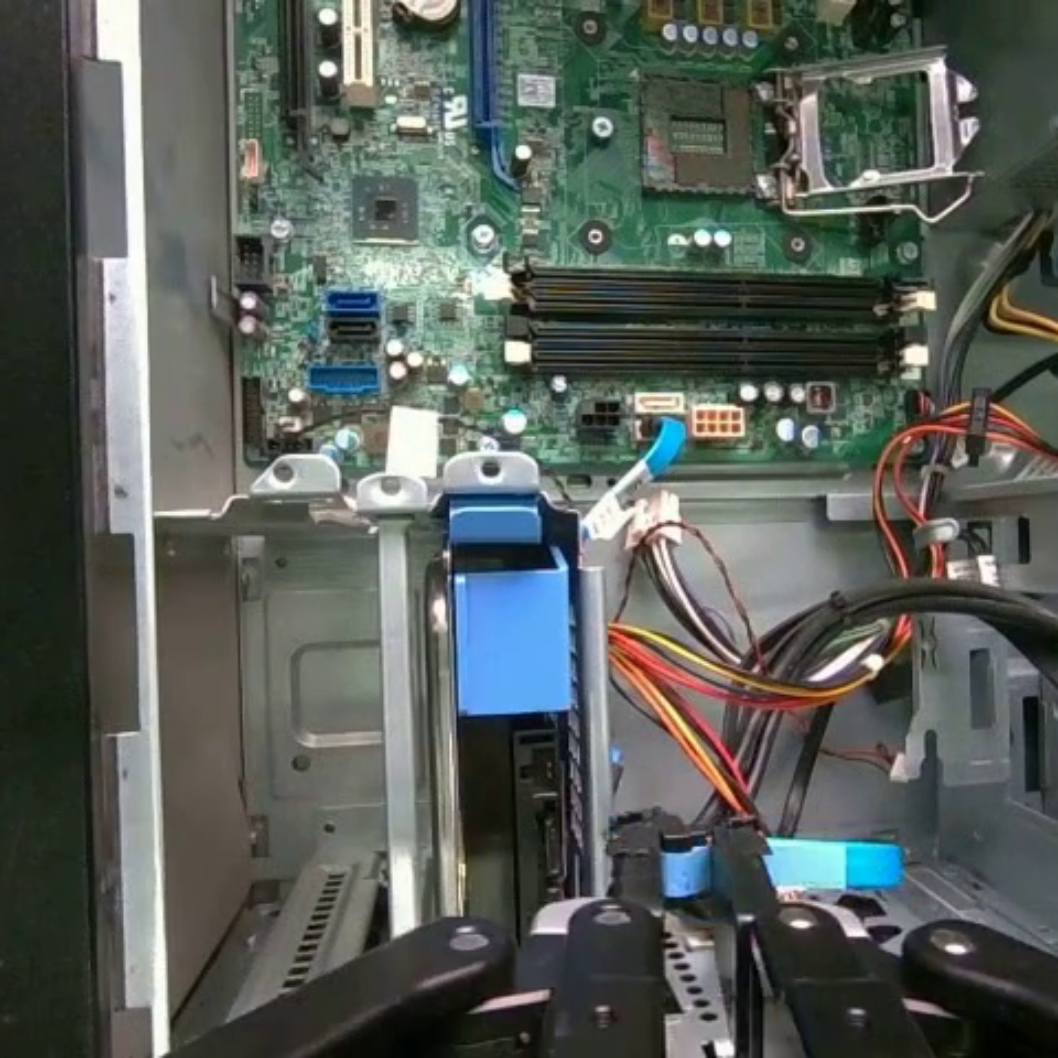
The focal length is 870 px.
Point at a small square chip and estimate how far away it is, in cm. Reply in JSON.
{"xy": [384, 199], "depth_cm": 29.5}
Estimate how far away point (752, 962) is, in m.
0.111
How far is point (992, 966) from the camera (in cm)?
10.2
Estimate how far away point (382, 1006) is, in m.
0.091
